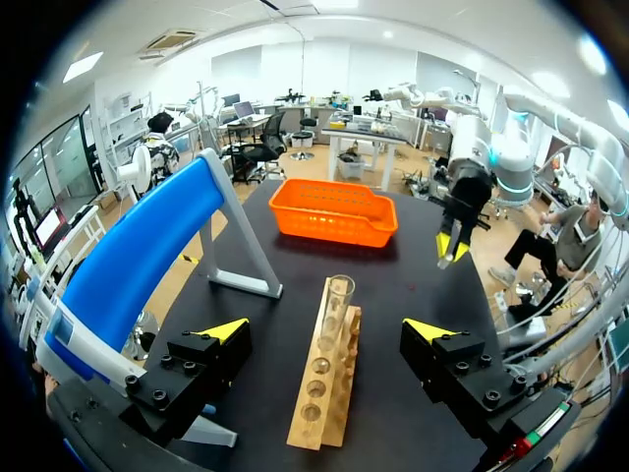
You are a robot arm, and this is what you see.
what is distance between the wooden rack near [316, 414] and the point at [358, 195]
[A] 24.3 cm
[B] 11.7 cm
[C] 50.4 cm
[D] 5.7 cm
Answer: [C] 50.4 cm
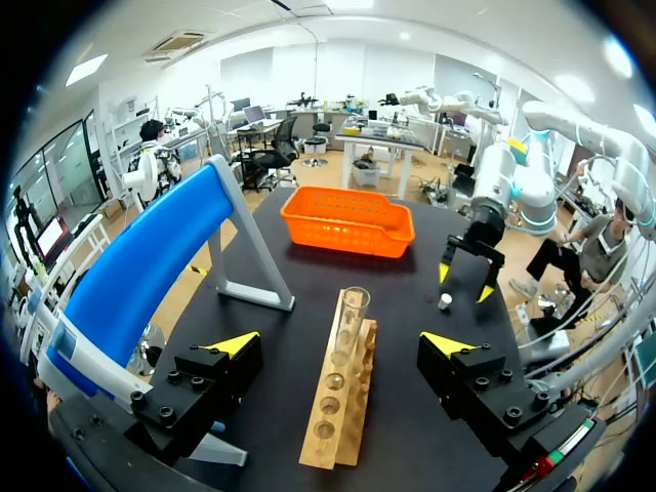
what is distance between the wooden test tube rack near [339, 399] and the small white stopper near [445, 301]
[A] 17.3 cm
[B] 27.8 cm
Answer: [B] 27.8 cm
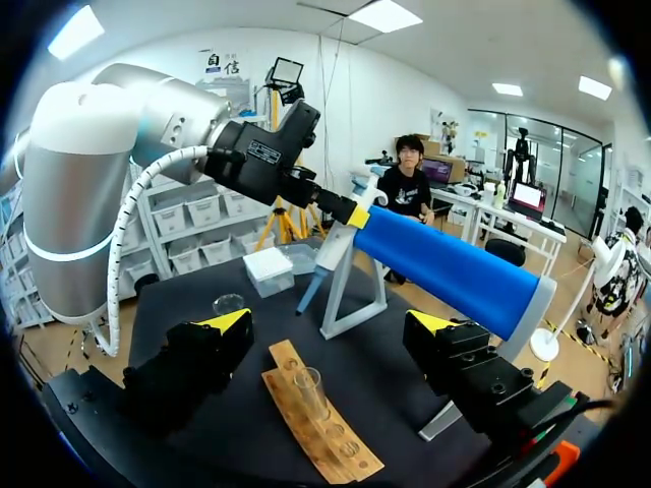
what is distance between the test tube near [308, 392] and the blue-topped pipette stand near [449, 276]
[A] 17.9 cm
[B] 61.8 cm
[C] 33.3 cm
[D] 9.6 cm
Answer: [A] 17.9 cm
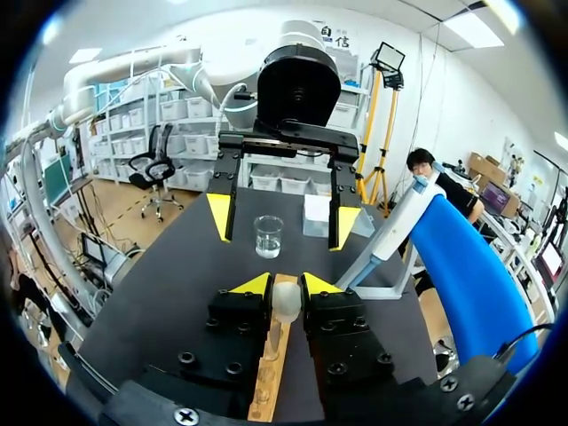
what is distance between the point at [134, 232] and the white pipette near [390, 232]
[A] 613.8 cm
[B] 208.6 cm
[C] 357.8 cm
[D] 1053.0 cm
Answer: [B] 208.6 cm
